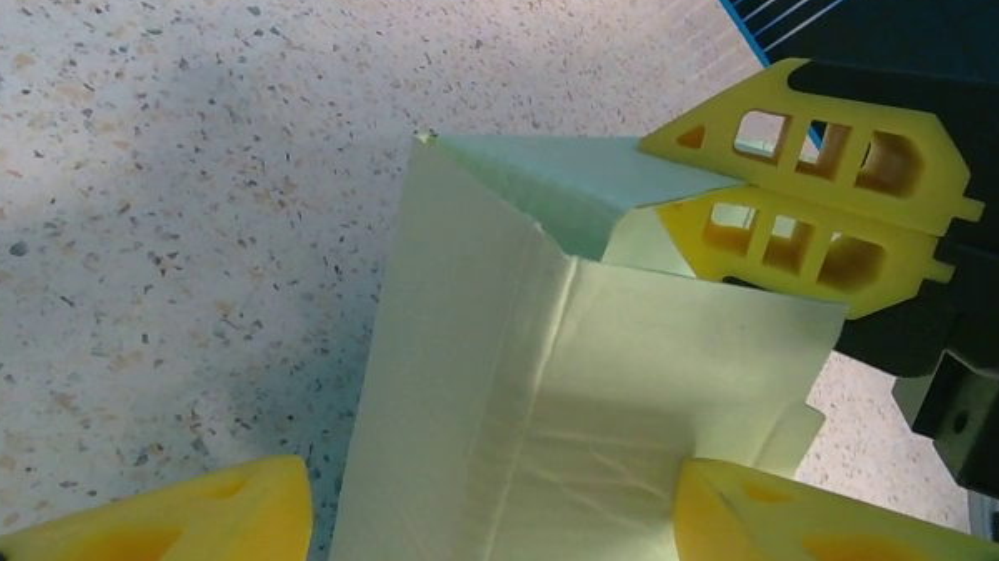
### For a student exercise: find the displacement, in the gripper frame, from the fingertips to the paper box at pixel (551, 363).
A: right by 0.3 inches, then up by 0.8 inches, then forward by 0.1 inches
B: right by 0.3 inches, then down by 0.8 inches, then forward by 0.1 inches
A

